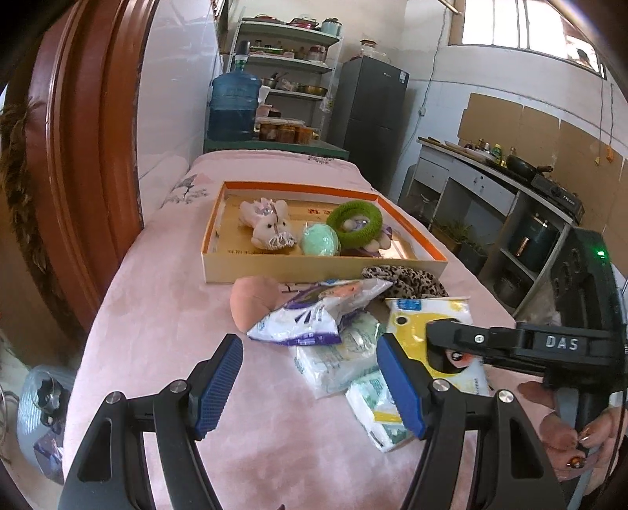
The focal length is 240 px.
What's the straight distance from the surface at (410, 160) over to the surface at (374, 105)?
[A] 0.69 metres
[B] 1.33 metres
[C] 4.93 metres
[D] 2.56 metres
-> [A]
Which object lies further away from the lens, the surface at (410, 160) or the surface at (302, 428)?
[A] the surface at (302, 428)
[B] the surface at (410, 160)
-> [B]
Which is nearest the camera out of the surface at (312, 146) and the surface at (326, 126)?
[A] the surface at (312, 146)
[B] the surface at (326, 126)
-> [A]
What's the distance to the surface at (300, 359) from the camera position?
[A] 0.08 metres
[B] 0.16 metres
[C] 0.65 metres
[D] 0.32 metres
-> [B]
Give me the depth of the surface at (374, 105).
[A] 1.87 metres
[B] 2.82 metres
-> [A]
